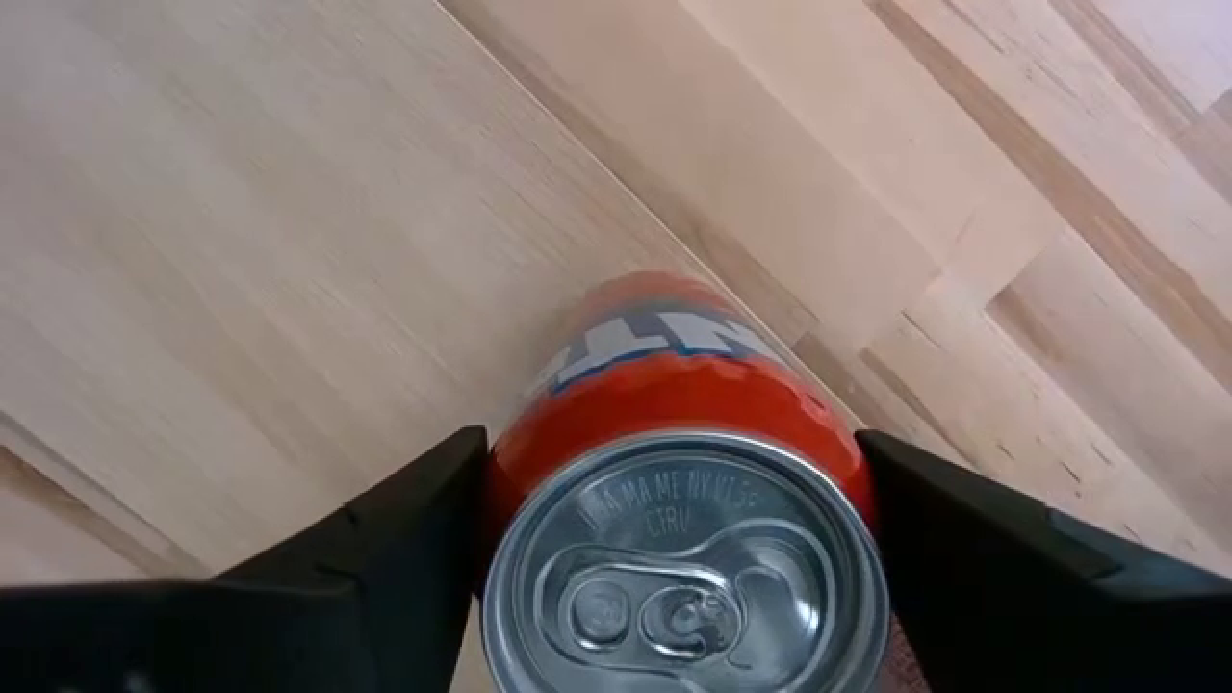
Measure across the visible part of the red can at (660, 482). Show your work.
Physical size ≈ 5.4 cm
Opposite edges: (487, 483), (868, 481)
Size in pixels = sqrt((868 - 487)^2 + (483 - 481)^2) = 381 px
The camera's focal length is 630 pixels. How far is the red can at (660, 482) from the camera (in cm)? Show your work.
Distance = focal length * physical size / size in pixels = 630 * 5.4 / 381 = 8.9 cm
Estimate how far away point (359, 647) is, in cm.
6.1
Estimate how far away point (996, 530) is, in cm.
7.1
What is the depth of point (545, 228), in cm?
19.4
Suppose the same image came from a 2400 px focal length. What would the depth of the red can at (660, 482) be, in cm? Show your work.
Distance = focal length * physical size / size in pixels = 2400 * 5.4 / 381 = 34.0 cm
